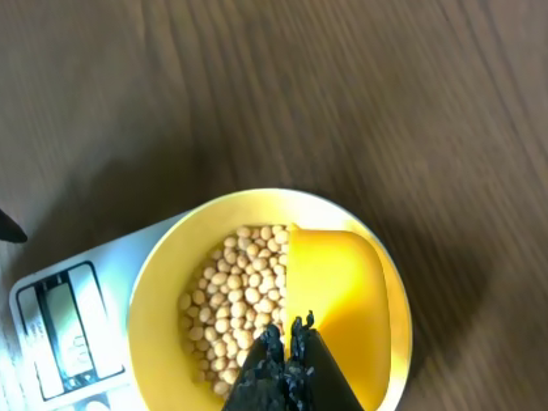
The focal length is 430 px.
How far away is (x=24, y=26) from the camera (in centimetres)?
30.8

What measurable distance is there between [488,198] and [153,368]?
217mm

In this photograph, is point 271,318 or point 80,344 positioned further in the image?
point 80,344

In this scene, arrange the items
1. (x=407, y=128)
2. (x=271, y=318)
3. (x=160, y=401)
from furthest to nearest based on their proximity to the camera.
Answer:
(x=407, y=128), (x=271, y=318), (x=160, y=401)

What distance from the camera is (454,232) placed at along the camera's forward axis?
261mm

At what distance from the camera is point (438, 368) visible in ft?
0.814

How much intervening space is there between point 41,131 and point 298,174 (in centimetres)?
18.1

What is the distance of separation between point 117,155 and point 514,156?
0.258 metres

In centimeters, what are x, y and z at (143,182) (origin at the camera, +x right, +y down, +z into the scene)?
(-8.6, -1.5, 28.1)

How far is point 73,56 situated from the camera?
0.987 ft

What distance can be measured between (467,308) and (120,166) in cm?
23.8

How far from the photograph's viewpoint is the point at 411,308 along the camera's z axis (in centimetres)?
25.5

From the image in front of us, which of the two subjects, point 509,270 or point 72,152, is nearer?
point 509,270

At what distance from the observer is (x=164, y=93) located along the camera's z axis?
0.291 m

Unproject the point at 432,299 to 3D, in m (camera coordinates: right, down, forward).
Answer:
(0.096, 0.057, 0.255)

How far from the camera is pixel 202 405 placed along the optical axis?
8.09 inches

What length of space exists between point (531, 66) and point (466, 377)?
0.203 metres

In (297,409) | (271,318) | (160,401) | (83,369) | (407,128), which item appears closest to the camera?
(297,409)

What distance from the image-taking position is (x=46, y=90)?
0.977 ft

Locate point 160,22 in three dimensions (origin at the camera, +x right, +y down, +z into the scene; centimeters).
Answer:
(-8.0, -12.9, 30.1)

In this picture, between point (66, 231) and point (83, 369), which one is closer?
point (83, 369)

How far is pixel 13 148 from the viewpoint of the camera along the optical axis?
292mm

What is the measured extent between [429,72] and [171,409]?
250mm
